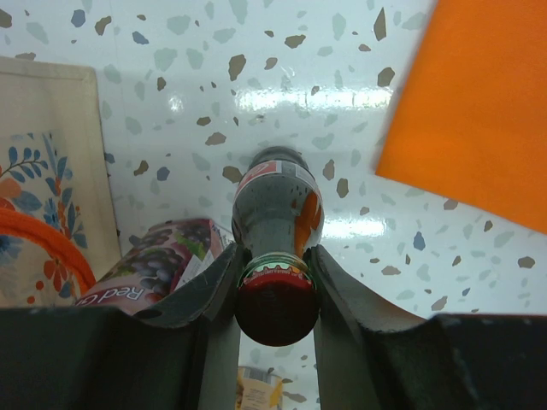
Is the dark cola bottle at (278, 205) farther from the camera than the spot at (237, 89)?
no
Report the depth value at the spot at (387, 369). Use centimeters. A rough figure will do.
That's 3 centimeters.
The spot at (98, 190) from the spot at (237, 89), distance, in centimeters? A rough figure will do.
Around 17 centimeters.
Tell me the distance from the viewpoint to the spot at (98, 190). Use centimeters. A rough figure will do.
Estimated at 34 centimeters.
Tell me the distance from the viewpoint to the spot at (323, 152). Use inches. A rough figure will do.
I'd say 13 inches.
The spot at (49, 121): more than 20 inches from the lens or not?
no
